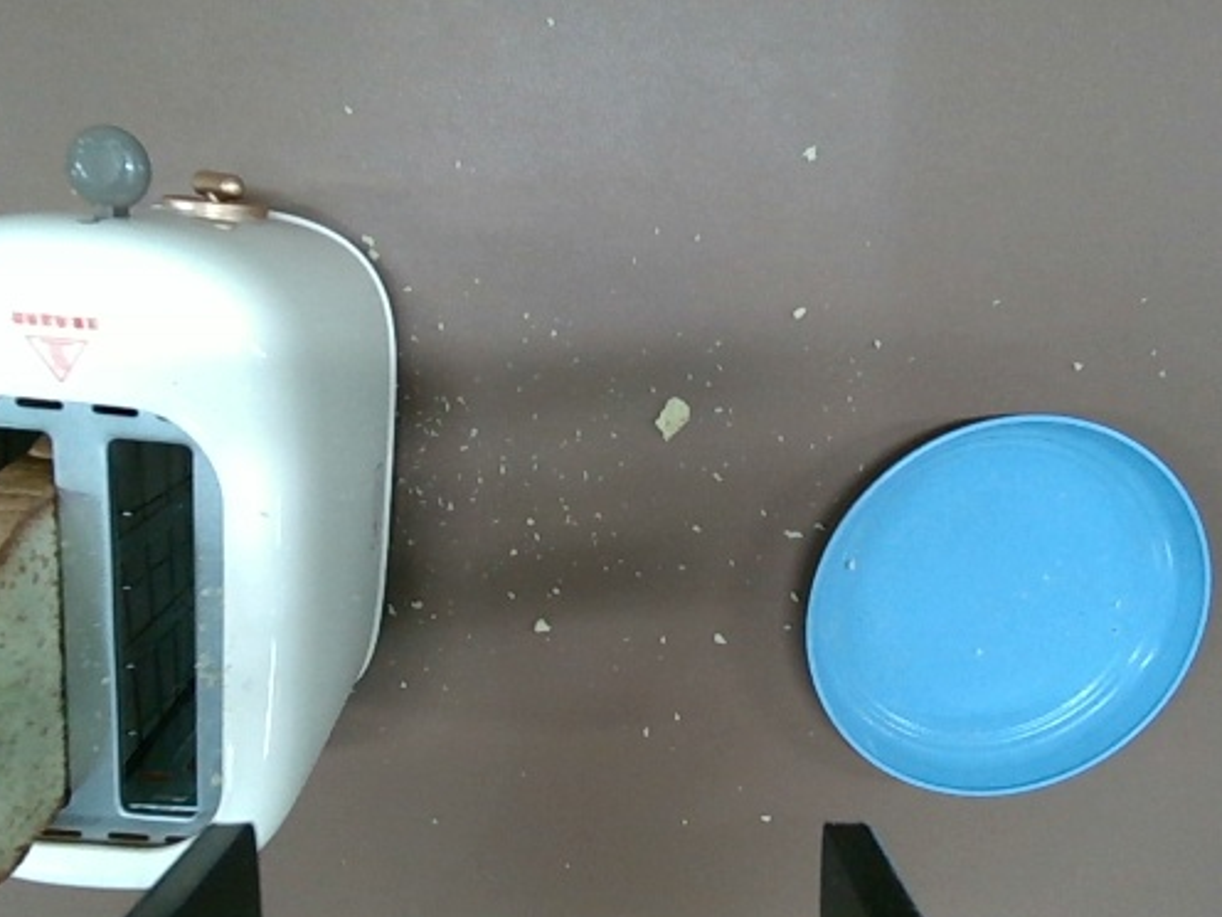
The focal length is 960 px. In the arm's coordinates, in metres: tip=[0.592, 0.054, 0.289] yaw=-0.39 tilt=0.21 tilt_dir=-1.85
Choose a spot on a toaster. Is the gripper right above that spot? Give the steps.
Toaster: pixel (193, 346)
Where the gripper would land: (565, 428)
Gap right in the picture ≈ -0.102 m
Gap up in the picture ≈ 0.066 m
Picture right, in the arm's axes = (cos(yaw), sin(yaw)) = (cos(-0.39), sin(-0.39)) = (0.925, -0.380)
Picture up, in the arm's axes = (-sin(yaw), cos(yaw)) = (0.380, 0.925)
Move = gap right × picture right + gap up × picture up = -0.102 × (0.925, -0.380) + 0.066 × (0.380, 0.925) = (-0.069, 0.100) m
New position = tip + move = (0.592, 0.054) + (-0.069, 0.100) = (0.523, 0.154) m
Length of the move = √((-0.069)² + 0.100²) = 0.121 m
Lined up (within 0.02 m)? 0.121 ≥ 0.02, so no
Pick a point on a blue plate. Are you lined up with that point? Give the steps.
Blue plate: pixel (1008, 600)
Where the gripper would land: (565, 428)
Gap right in the picture ≈ 0.219 m
Gap up in the picture ≈ -0.094 m
Picture right, in the arm's axes = (cos(yaw), sin(yaw)) = (cos(-0.39), sin(-0.39)) = (0.925, -0.380)
Picture up, in the arm's axes = (-sin(yaw), cos(yaw)) = (0.380, 0.925)
Move = gap right × picture right + gap up × picture up = 0.219 × (0.925, -0.380) + (-0.094) × (0.380, 0.925) = (0.167, -0.170) m
New position = tip + move = (0.592, 0.054) + (0.167, -0.170) = (0.759, -0.116) m
Length of the move = √(0.167² + (-0.170)²) = 0.238 m
Lined up (within 0.02 m)? 0.238 ≥ 0.02, so no
